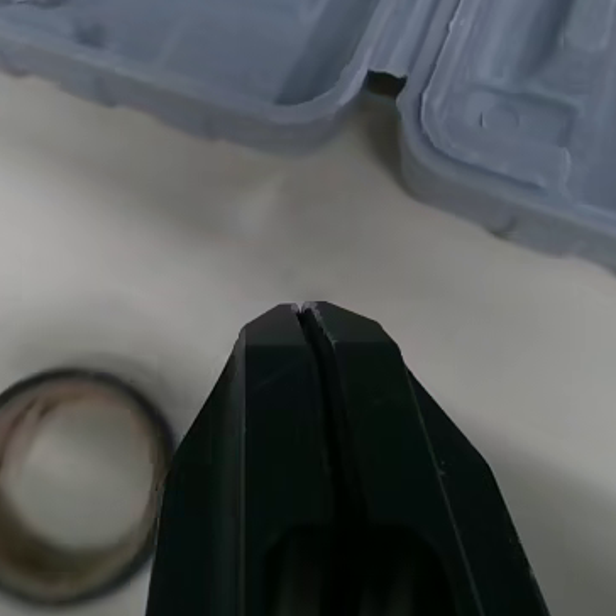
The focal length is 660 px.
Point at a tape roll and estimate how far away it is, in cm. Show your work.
Position in the image: (58, 479)
Endpoints: (32, 604), (80, 369)
Span in pixels = sqrt((80 - 32)^2 + (604 - 369)^2) = 240 px
Actual span ≈ 4.4 cm
Distance = focal length * actual span / span in pixels = 660 * 4.4 / 240 = 12.1 cm
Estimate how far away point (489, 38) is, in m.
0.140
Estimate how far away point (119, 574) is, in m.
0.118
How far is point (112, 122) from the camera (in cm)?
15.9
